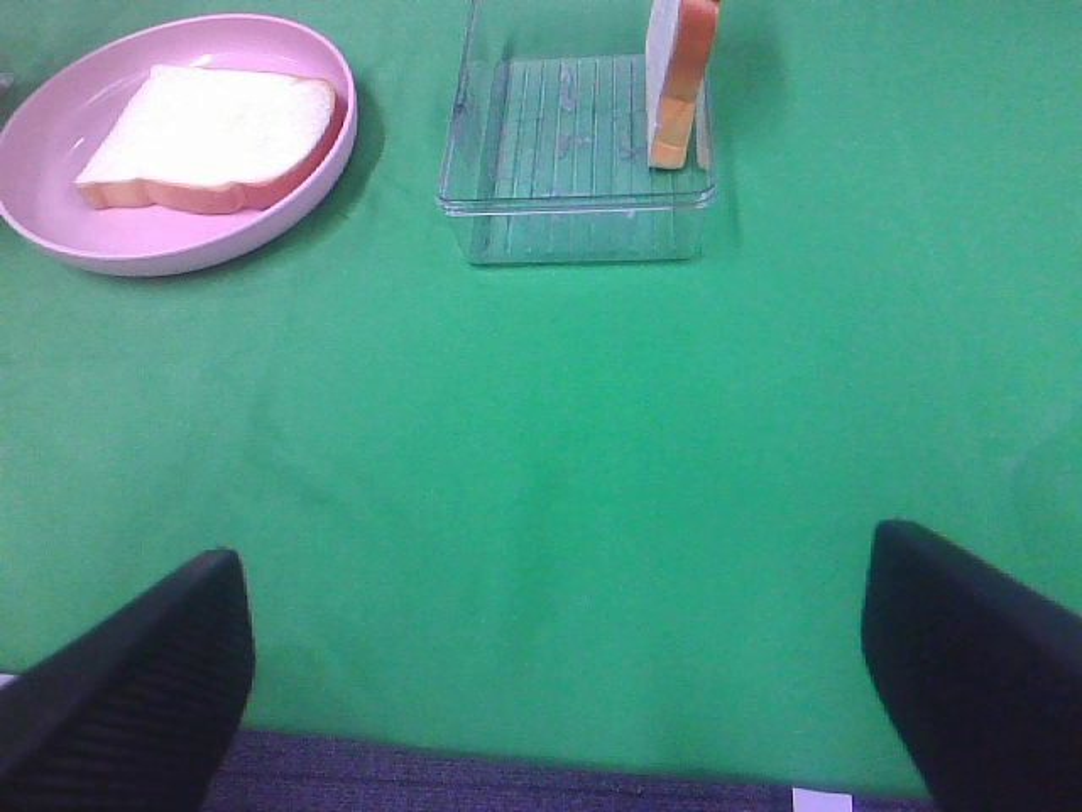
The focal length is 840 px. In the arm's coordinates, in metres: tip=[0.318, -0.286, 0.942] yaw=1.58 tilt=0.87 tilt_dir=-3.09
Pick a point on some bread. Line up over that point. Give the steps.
Bread: pixel (205, 142)
Where the gripper would land: (554, 744)
Gap right in the image ≈ -0.183 m
Gap up in the image ≈ 0.304 m
Image right, in the arm's axes = (cos(yaw), sin(yaw)) = (cos(1.58), sin(1.58)) = (-0.009, 1.000)
Image up, in the arm's axes = (-sin(yaw), cos(yaw)) = (-1.000, -0.009)
Move = gap right · image right + gap up · image up = -0.183 · (-0.009, 1.000) + 0.304 · (-1.000, -0.009) = (-0.302, -0.186) m
Goal = tip + move = (0.318, -0.286) + (-0.302, -0.186) = (0.016, -0.472) m
Length of the move = √((-0.302)² + (-0.186)²) = 0.355 m
Lined up to begin with (within 0.02 m)? 0.355 ≥ 0.02, so no
